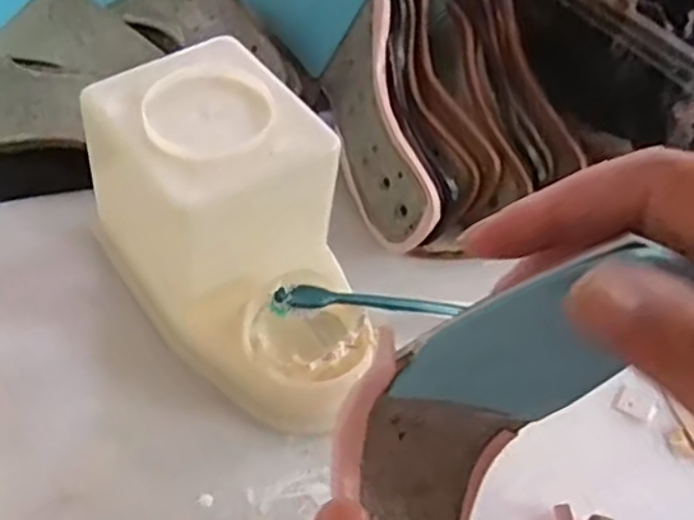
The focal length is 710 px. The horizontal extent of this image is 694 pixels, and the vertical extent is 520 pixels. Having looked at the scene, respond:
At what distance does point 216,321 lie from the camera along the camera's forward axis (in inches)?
14.90

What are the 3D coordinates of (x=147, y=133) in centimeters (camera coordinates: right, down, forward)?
(-10.0, -6.2, 35.4)

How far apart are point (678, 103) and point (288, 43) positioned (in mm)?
251

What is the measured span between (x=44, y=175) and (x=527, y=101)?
31.6 cm

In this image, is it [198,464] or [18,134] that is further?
[18,134]

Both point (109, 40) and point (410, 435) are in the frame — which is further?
point (109, 40)

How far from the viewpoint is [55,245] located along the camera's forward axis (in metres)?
0.434

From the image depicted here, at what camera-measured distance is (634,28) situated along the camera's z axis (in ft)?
1.620

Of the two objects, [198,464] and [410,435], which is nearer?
[410,435]

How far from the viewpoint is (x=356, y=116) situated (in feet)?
1.651

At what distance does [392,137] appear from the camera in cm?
46.9

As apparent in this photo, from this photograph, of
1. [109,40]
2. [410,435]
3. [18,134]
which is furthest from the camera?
[109,40]

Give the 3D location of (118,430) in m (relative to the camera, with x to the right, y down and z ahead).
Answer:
(-0.125, 0.093, 0.366)

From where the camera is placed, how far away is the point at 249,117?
14.76 inches

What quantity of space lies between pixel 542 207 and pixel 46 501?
273mm

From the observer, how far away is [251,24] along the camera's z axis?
20.46 inches

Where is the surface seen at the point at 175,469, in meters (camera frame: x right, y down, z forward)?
(-0.090, 0.111, 0.356)

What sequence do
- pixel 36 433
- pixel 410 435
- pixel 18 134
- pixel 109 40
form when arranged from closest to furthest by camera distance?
pixel 410 435
pixel 36 433
pixel 18 134
pixel 109 40

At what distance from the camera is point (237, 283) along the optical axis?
0.381 metres

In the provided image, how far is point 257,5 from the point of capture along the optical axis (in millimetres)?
537

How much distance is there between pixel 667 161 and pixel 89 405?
0.295 m

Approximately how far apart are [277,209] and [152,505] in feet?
0.545

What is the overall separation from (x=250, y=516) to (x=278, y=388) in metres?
0.067
